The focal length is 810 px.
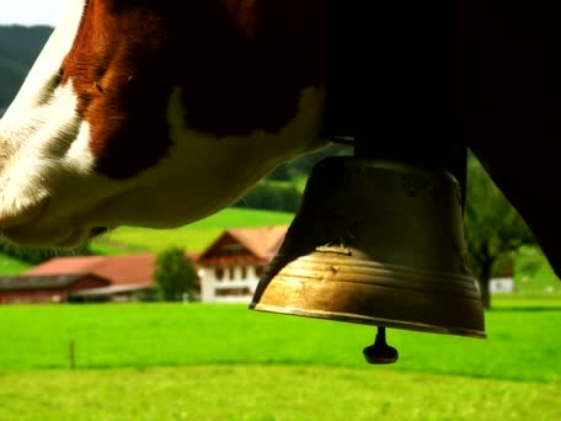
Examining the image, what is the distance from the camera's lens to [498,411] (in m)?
10.8

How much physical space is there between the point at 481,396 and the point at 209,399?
4.21 meters

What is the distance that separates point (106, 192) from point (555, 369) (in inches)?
699

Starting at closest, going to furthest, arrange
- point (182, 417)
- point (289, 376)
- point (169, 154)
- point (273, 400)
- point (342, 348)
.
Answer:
point (169, 154) < point (182, 417) < point (273, 400) < point (289, 376) < point (342, 348)

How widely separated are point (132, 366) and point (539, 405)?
32.7ft

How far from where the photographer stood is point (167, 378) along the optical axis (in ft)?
50.7

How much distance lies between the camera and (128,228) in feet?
3.96

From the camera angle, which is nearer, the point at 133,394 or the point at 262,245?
the point at 133,394

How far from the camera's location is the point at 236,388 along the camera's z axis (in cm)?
1337

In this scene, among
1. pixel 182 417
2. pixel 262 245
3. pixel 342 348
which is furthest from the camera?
pixel 262 245

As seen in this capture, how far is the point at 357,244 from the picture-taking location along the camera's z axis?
1089 millimetres

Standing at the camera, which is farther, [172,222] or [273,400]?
[273,400]

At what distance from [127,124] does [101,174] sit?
0.07 metres

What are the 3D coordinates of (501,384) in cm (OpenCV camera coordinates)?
(407, 321, 1504)

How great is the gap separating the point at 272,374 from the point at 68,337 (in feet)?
45.2

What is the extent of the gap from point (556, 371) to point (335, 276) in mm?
17377

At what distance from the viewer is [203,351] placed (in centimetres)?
2168

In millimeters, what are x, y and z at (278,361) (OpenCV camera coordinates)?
(-43, 3493, 18799)

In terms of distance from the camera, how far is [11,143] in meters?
1.06

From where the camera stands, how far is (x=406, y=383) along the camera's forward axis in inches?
568

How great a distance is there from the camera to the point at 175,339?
25927 millimetres

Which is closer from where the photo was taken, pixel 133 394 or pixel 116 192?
pixel 116 192

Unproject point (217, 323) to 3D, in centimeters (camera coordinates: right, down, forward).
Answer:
(-262, 466, 3352)
